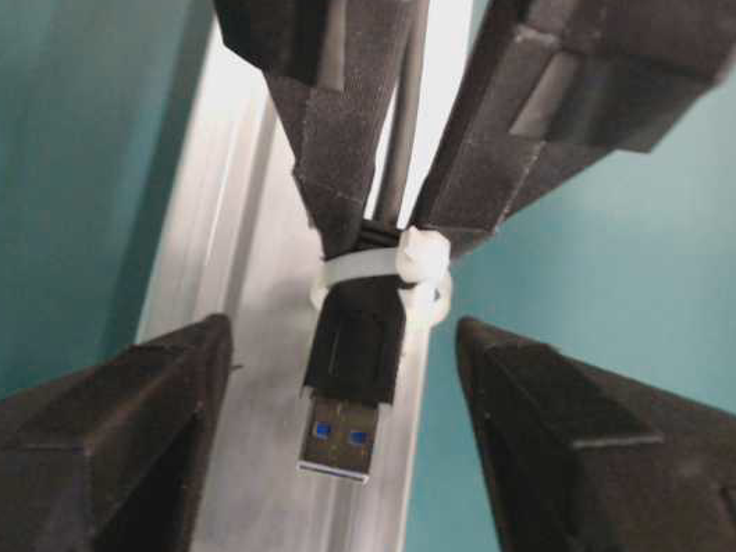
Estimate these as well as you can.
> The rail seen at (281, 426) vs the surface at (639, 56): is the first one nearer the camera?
no
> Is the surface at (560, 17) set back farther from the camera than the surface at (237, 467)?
no
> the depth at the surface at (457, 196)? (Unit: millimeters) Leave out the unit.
138
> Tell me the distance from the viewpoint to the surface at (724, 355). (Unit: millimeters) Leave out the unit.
224
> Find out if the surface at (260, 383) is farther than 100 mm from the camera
yes
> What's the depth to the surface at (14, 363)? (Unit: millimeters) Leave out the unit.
196
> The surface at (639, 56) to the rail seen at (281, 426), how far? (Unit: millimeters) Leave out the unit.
110
